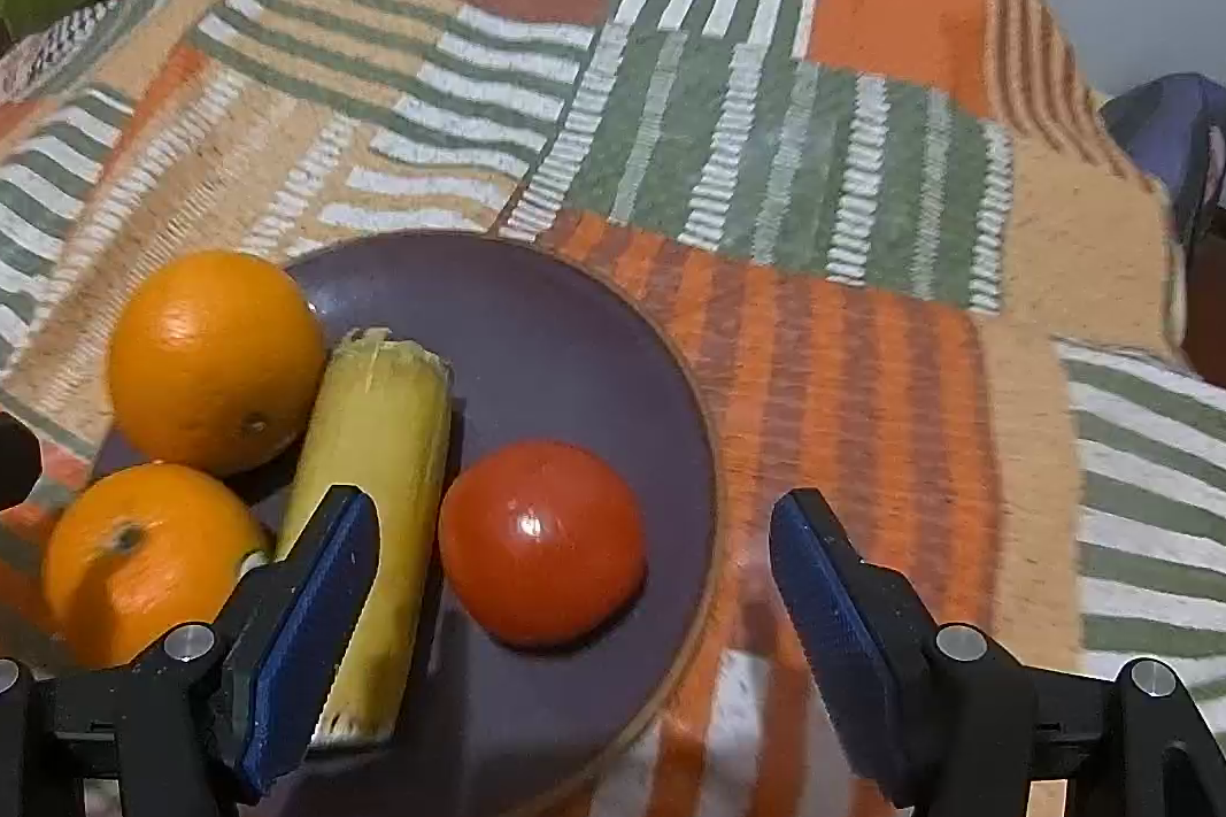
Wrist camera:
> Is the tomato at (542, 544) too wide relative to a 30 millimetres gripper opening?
yes
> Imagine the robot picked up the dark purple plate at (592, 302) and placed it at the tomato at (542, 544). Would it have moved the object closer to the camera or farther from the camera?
closer
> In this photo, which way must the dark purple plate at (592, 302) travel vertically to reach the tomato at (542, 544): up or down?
down
